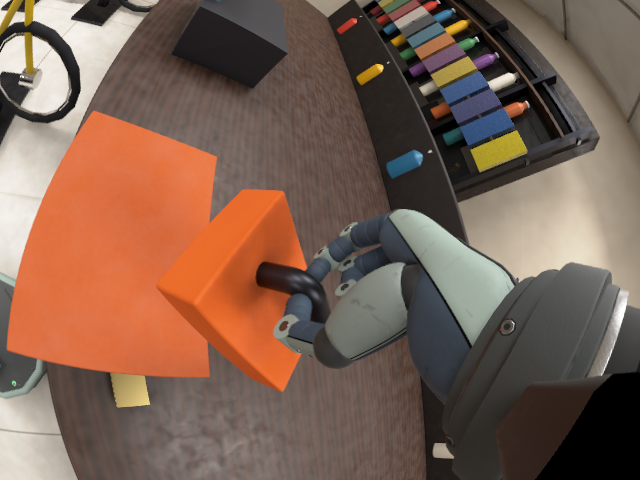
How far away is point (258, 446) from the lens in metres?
0.413

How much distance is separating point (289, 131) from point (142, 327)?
756 millimetres

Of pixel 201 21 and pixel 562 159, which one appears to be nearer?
pixel 201 21

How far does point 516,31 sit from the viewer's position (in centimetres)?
137.3

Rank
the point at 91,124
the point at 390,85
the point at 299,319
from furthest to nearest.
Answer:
the point at 390,85, the point at 91,124, the point at 299,319

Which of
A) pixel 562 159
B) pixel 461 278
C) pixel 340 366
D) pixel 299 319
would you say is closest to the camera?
pixel 461 278

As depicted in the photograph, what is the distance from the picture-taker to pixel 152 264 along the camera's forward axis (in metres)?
0.239

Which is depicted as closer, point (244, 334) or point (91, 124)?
point (244, 334)

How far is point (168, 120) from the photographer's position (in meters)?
0.484

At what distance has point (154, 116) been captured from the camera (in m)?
0.458

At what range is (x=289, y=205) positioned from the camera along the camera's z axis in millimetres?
706

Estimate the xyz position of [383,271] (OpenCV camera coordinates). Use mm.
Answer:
(21, 10, 83)

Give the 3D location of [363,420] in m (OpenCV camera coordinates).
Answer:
(0.135, 0.562, 0.658)

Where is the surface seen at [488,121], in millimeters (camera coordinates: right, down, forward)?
(1292, -909, 1536)

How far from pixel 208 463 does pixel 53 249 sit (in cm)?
45.3

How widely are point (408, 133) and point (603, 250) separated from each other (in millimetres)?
2313

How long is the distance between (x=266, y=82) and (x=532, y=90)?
1989mm

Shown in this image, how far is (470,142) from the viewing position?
1644 mm

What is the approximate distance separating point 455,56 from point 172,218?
2.600m

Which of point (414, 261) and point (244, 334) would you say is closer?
point (414, 261)

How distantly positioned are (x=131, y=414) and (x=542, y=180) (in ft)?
10.258

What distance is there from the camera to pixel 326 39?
1458mm

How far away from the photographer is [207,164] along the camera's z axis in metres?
0.355
